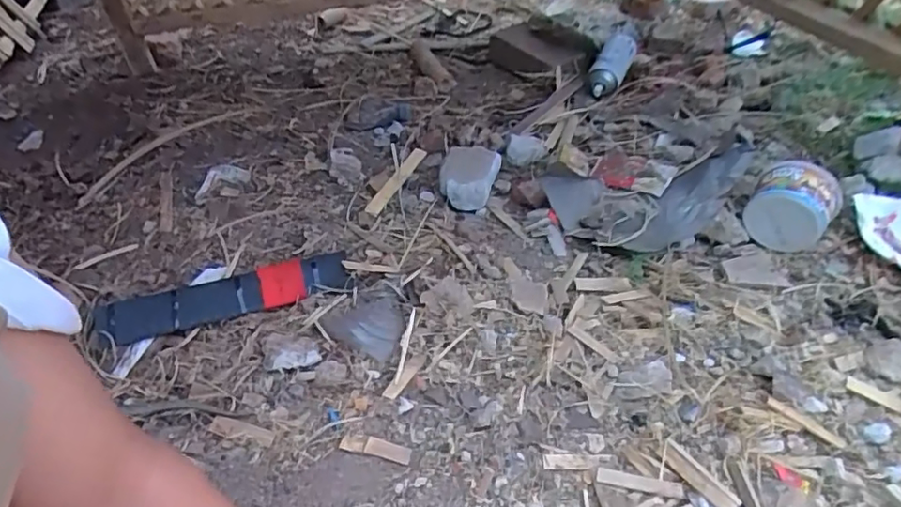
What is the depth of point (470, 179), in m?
0.868
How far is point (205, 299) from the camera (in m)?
0.680
